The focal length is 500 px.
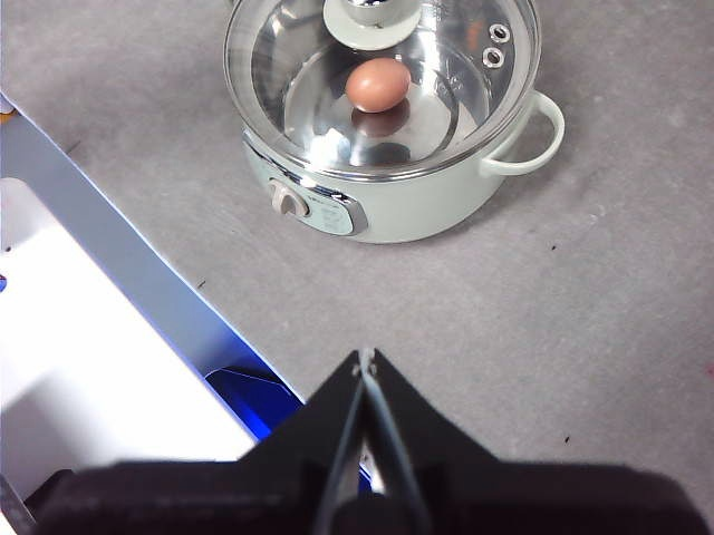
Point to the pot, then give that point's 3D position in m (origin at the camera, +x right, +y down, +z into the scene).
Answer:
(391, 205), at (0.019, -0.045, 0.378)

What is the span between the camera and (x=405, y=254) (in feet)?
1.550

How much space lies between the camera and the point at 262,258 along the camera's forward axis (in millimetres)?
483

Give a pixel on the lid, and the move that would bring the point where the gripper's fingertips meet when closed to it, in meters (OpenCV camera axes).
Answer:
[446, 90], offset (0.075, -0.189, 0.334)

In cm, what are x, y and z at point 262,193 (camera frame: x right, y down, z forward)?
(-10.4, -7.3, 50.6)

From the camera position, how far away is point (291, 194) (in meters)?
0.389

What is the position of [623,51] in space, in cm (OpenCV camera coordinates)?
(26.7, -22.3, 52.5)

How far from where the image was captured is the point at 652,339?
42.7 centimetres

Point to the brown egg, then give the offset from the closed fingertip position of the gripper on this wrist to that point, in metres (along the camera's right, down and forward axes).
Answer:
(378, 85), offset (0.011, -0.180, 0.296)

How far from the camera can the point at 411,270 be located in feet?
1.532

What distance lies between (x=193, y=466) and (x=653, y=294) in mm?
468

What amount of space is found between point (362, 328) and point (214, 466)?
39.8 centimetres

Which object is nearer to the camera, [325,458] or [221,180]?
[325,458]

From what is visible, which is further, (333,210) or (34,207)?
(34,207)

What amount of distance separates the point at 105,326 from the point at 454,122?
1.221ft

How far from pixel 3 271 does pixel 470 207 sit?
0.448 metres

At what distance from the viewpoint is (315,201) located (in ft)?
1.271

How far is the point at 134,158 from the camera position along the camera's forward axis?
20.88 inches

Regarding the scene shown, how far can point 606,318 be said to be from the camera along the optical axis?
436mm

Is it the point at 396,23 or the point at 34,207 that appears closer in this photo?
the point at 396,23
